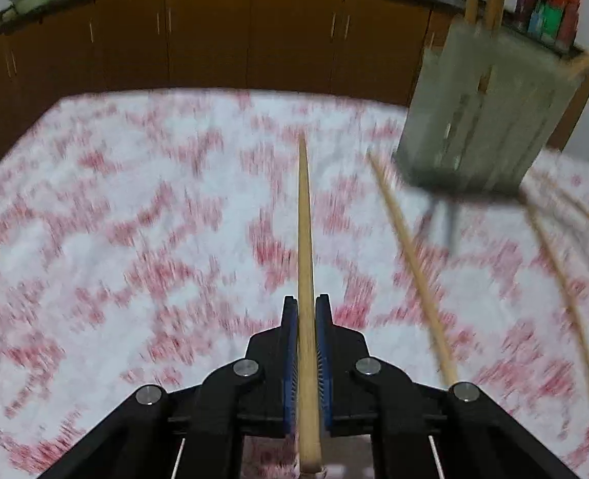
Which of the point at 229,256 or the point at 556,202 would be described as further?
the point at 556,202

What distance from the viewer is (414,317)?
0.175m

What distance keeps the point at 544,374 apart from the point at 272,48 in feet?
4.582

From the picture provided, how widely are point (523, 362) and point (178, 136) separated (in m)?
0.335

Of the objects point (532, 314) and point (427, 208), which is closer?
point (532, 314)

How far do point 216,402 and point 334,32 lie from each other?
4.569 ft

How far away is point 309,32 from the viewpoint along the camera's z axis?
3.667ft

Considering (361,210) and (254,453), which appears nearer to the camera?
(254,453)

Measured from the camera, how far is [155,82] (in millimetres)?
1279

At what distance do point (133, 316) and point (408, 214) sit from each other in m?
0.203

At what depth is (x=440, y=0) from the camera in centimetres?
94.5

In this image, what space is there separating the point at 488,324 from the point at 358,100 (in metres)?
1.390

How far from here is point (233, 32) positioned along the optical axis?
43.95 inches

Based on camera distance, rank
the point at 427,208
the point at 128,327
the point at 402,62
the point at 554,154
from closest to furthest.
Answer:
the point at 128,327, the point at 427,208, the point at 554,154, the point at 402,62

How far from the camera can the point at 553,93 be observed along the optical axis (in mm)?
167

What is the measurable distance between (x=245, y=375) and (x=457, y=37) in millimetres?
216

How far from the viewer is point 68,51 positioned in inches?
42.62

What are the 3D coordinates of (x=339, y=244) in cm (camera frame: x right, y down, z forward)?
(3.0, 0.4, 20.8)

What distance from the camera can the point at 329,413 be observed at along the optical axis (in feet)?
0.225

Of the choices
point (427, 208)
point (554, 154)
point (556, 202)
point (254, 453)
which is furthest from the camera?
point (554, 154)

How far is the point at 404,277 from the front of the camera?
19.4 centimetres

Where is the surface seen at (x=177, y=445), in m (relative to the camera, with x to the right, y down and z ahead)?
(-0.031, 0.053, 0.065)

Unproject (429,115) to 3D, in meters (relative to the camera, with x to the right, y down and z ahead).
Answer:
(0.101, -0.093, 0.208)
